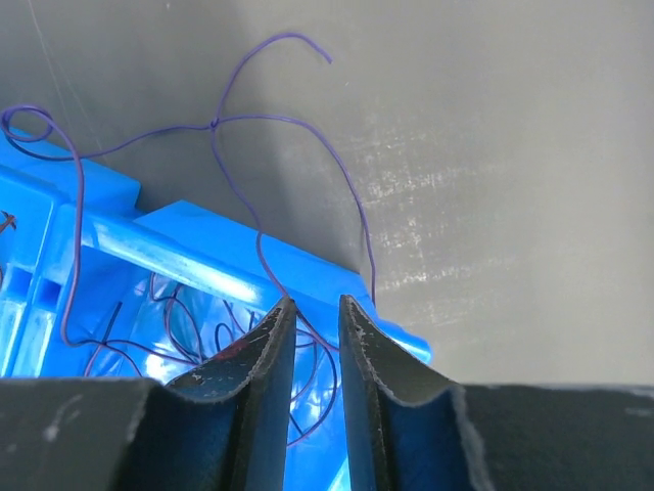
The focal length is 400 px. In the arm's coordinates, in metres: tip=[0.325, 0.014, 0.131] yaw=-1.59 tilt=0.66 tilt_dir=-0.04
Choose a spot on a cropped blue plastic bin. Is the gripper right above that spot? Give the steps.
Cropped blue plastic bin: at (196, 250)
Where the gripper would land: (316, 288)
Offset right in the image ≈ -0.045 m
Offset up in the image ≈ 0.018 m
Image right, in the arm's axes = (cos(yaw), sin(yaw)) = (cos(-1.59), sin(-1.59)) = (-0.019, -1.000)
Image up, in the arm's axes = (-sin(yaw), cos(yaw)) = (1.000, -0.019)
Move = offset right · image right + offset up · image up = -0.045 · (-0.019, -1.000) + 0.018 · (1.000, -0.019) = (0.019, 0.045) m
Goal = tip + move = (0.325, 0.014) + (0.019, 0.045) = (0.344, 0.059) m
Distance to move = √(0.019² + 0.045²) = 0.049 m
Lined up (within 0.02 m)? 0.049 ≥ 0.02, so no
